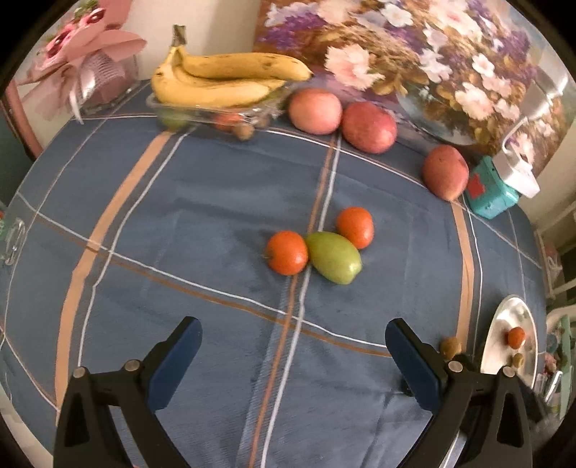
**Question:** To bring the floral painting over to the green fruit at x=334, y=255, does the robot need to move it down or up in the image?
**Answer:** down

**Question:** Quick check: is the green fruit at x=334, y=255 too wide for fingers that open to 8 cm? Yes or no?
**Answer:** no

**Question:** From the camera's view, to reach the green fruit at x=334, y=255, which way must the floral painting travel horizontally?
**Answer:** left

